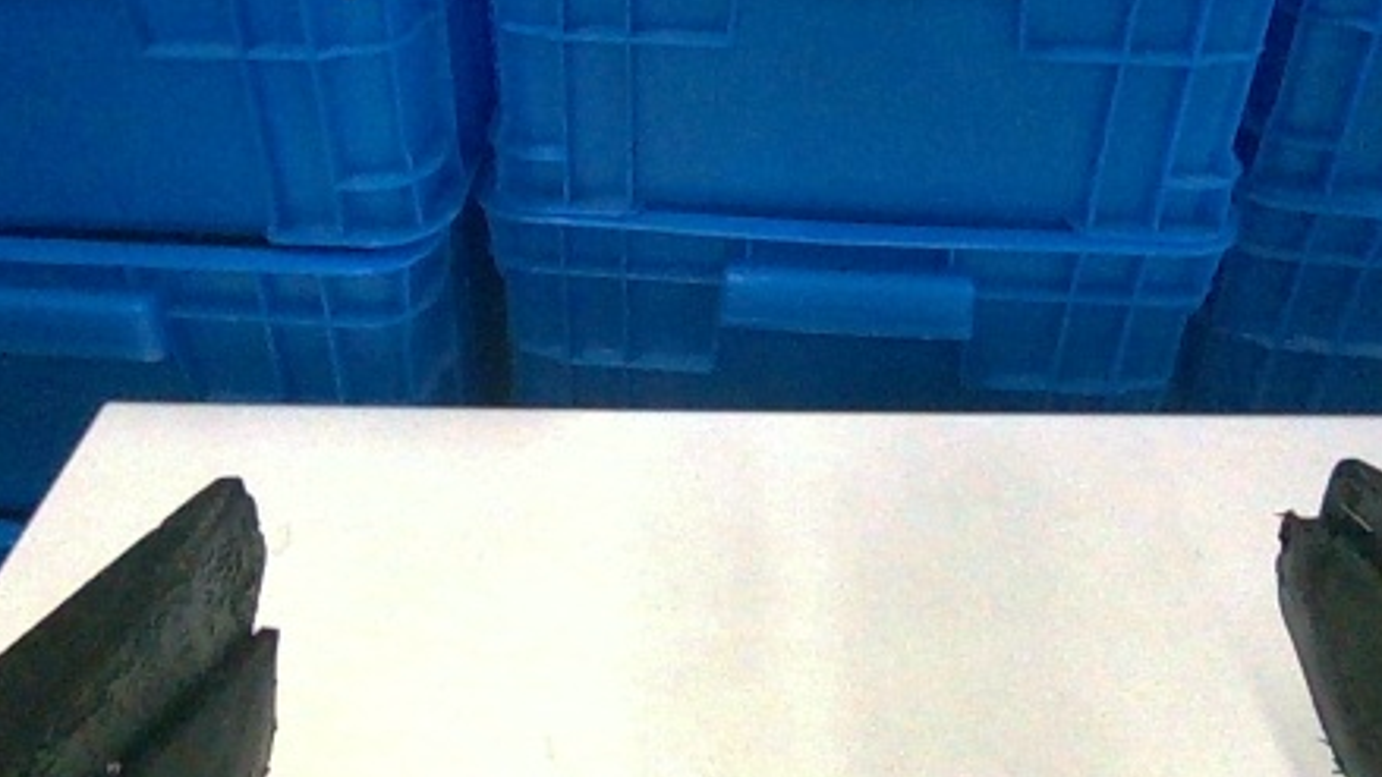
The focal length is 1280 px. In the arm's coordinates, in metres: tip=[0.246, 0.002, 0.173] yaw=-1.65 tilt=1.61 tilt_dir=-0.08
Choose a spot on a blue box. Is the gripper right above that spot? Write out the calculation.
Blue box: pixel (898, 20)
Spot straight below the gripper: below the picture
Gap right in the picture ≈ 0.077 m
Gap up in the picture ≈ 0.367 m
Picture right, in the arm's axes = (cos(yaw), sin(yaw)) = (cos(-1.65), sin(-1.65)) = (-0.079, -0.997)
Picture up, in the arm's axes = (-sin(yaw), cos(yaw)) = (0.997, -0.079)
Move = gap right * picture right + gap up * picture up = 0.077 * (-0.079, -0.997) + 0.367 * (0.997, -0.079) = (0.360, -0.106) m
Goal = tip + move = (0.246, 0.002) + (0.360, -0.106) = (0.606, -0.104) m
Length of the move = sqrt(0.360^2 + (-0.106)^2) = 0.375 m
Lined up (within 0.02 m)? 0.375 >= 0.02, so no
